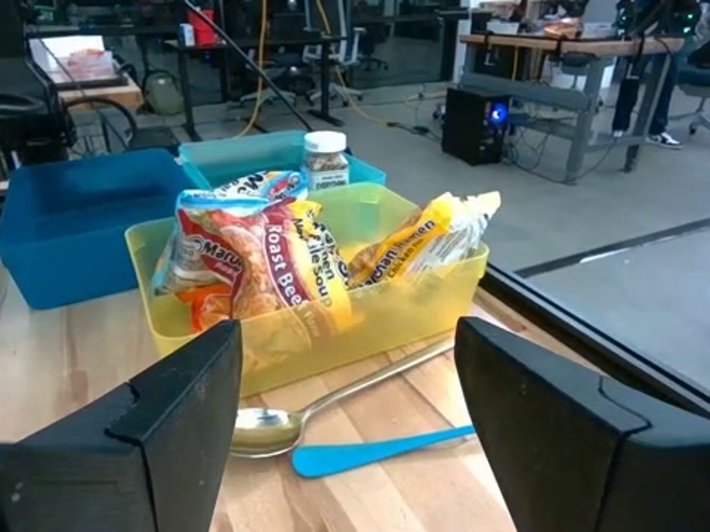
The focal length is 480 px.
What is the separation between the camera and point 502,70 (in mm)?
3615

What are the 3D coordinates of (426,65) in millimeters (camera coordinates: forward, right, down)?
(5676, 822, -2340)

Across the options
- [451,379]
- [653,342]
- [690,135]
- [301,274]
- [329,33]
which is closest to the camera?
[301,274]

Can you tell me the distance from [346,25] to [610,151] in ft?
9.141

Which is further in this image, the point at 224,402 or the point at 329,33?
the point at 329,33

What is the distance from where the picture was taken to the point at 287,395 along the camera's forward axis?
0.328 metres

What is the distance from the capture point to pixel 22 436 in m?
0.287

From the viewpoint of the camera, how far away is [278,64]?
4.701 metres

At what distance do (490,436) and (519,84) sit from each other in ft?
11.741

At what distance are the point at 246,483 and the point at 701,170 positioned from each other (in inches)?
157.06

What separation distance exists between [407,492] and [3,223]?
40.5 cm

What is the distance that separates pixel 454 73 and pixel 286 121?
7.511ft

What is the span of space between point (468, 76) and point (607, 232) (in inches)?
63.36

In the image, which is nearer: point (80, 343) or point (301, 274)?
point (301, 274)

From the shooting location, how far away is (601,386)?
0.075 m

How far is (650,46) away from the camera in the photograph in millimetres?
2907

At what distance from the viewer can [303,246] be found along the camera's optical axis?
1.030 ft

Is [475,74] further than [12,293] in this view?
Yes

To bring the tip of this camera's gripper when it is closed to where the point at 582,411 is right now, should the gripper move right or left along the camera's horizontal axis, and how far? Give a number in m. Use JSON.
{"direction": "right", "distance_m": 0.030}

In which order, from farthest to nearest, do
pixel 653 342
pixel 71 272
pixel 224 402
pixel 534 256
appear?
pixel 534 256 > pixel 653 342 > pixel 71 272 > pixel 224 402

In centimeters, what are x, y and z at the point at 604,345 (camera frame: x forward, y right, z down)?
(37.2, 18.3, 5.8)

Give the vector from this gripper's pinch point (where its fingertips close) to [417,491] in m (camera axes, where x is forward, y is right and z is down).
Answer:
(0.160, 0.033, 0.107)

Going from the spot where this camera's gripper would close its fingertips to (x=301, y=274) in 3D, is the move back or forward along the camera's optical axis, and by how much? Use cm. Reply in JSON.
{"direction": "forward", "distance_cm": 19.6}

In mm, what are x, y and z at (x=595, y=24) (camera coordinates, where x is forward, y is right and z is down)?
(3136, 1506, -1526)

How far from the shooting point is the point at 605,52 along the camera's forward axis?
288.5 cm

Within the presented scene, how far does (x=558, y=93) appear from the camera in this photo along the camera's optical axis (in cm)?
313.6

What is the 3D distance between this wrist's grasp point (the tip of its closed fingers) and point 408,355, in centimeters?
26.4
